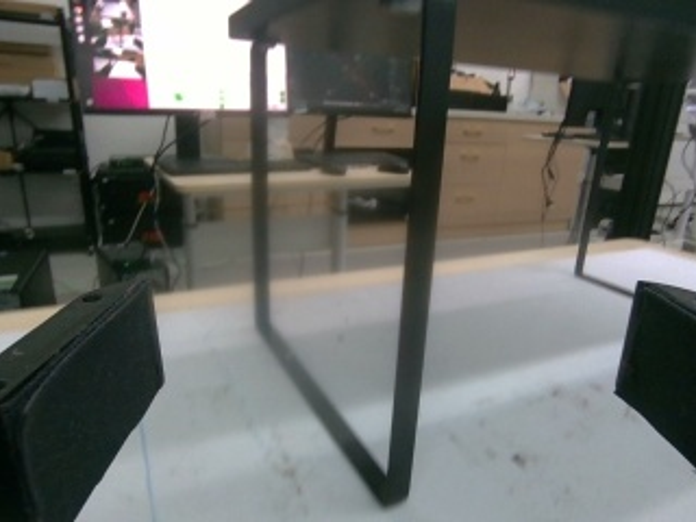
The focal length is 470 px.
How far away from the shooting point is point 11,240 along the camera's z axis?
248.6 centimetres

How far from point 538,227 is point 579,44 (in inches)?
133.58

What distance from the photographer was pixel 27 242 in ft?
8.149

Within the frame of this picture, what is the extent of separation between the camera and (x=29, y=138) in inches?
102.95

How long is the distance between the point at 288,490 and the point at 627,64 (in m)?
0.345

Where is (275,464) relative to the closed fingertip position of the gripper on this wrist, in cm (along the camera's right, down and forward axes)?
(-4.4, 9.2, 11.7)

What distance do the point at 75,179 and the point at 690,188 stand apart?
3.515m

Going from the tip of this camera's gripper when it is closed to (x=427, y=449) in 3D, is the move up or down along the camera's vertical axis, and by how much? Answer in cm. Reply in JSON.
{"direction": "down", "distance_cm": 9.0}

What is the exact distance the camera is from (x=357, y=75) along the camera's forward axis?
168.9 centimetres

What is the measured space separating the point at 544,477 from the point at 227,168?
4.122ft

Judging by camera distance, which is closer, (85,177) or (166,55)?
(166,55)

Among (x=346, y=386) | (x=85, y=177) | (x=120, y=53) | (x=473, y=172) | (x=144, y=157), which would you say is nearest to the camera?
(x=346, y=386)

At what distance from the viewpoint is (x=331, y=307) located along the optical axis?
41.1cm

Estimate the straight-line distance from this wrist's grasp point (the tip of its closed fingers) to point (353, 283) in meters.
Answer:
0.361

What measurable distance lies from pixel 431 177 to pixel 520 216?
3375mm

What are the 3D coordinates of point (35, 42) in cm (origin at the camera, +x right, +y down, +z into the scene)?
(-169.8, -119.0, 252.7)

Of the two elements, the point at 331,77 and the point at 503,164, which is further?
the point at 503,164

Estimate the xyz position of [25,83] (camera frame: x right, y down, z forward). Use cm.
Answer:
(-162.8, -89.4, 234.0)

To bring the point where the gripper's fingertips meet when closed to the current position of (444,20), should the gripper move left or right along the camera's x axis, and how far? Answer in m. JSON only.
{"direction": "right", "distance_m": 0.023}

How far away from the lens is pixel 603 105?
197.2cm

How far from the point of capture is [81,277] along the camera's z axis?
2.200 metres

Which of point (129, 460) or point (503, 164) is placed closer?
point (129, 460)

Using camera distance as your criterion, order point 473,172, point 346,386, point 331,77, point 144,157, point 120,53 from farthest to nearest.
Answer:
point 473,172
point 144,157
point 331,77
point 120,53
point 346,386

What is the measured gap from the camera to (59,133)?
8.284 ft

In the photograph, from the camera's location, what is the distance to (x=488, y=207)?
319.4 cm

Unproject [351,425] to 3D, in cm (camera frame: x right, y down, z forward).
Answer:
(0.2, 9.0, 25.9)

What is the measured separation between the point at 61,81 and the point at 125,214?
0.735 meters
